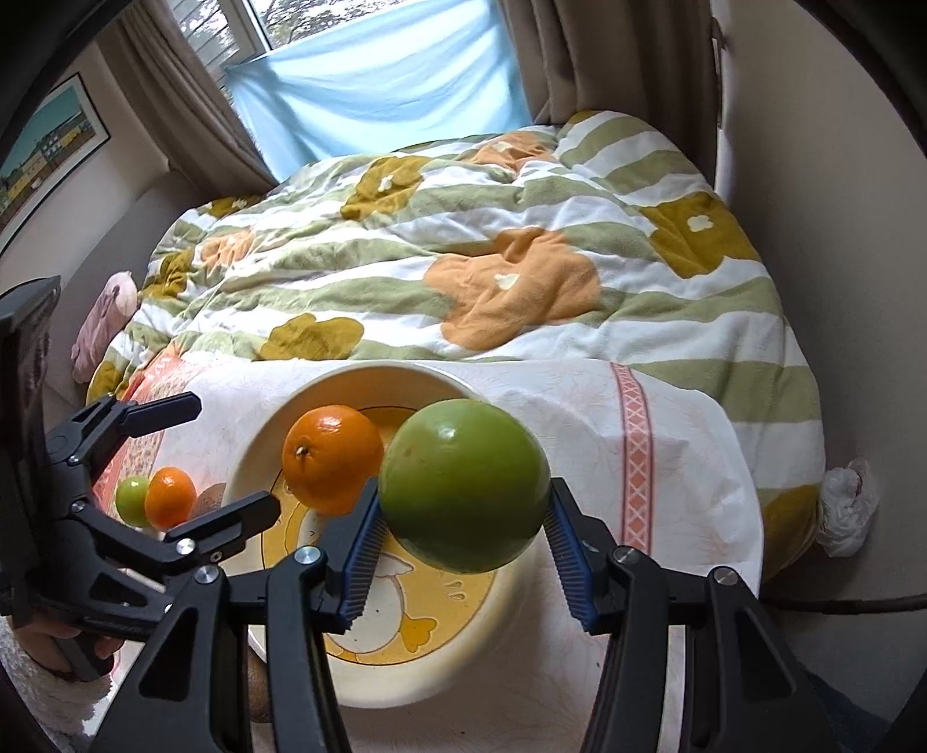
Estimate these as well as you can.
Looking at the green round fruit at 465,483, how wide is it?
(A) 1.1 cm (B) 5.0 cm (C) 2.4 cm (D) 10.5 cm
B
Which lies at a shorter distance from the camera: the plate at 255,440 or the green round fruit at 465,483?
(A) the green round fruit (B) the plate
A
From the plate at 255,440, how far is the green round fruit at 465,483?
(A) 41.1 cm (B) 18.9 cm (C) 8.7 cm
B
